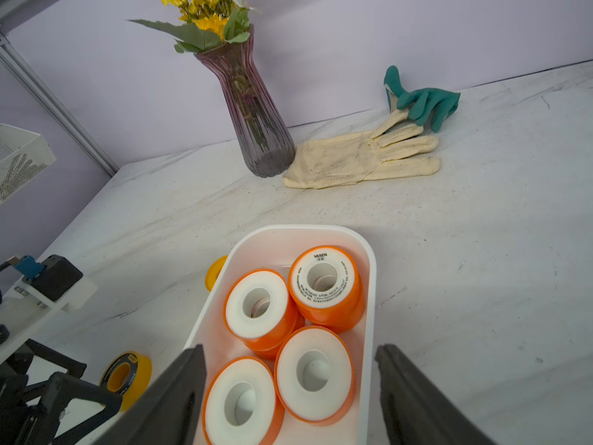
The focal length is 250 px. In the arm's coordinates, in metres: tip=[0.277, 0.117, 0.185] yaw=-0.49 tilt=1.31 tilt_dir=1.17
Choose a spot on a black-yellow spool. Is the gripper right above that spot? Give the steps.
Black-yellow spool: at (125, 375)
Where the gripper would land: (354, 441)
Offset right in the picture ≈ -0.257 m
Offset up in the picture ≈ 0.063 m
Picture right, in the arm's axes = (cos(yaw), sin(yaw)) = (cos(-0.49), sin(-0.49)) = (0.882, -0.471)
Picture up, in the arm's axes = (-sin(yaw), cos(yaw)) = (0.471, 0.882)
Move = offset right × picture right + offset up × picture up = -0.257 × (0.882, -0.471) + 0.063 × (0.471, 0.882) = (-0.197, 0.177) m
Goal = tip + move = (0.277, 0.117) + (-0.197, 0.177) = (0.080, 0.294) m
Distance to move = √((-0.197)² + 0.177²) = 0.265 m
Lined up (within 0.02 m)? 0.265 ≥ 0.02, so no
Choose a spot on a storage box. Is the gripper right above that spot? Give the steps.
Storage box: at (297, 229)
Where the gripper would land: (354, 441)
Offset right in the picture ≈ -0.024 m
Offset up in the picture ≈ 0.170 m
Picture right, in the arm's axes = (cos(yaw), sin(yaw)) = (cos(-0.49), sin(-0.49)) = (0.882, -0.471)
Picture up, in the arm's axes = (-sin(yaw), cos(yaw)) = (0.471, 0.882)
Move = offset right × picture right + offset up × picture up = -0.024 × (0.882, -0.471) + 0.170 × (0.471, 0.882) = (0.059, 0.161) m
Goal = tip + move = (0.277, 0.117) + (0.059, 0.161) = (0.336, 0.278) m
Distance to move = √(0.059² + 0.161²) = 0.171 m
Lined up (within 0.02 m)? 0.171 ≥ 0.02, so no
